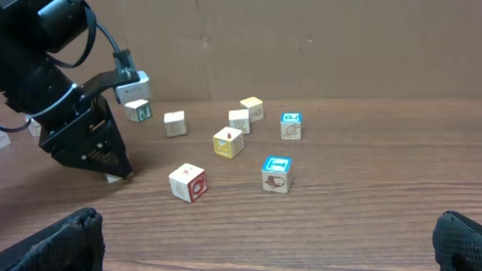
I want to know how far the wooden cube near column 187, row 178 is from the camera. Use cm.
37.8 cm
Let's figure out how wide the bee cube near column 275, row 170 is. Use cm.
3.4 cm
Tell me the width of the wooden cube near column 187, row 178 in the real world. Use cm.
4.3 cm
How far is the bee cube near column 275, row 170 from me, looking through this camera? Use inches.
15.1 in
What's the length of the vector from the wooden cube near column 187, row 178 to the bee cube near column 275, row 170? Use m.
0.101 m
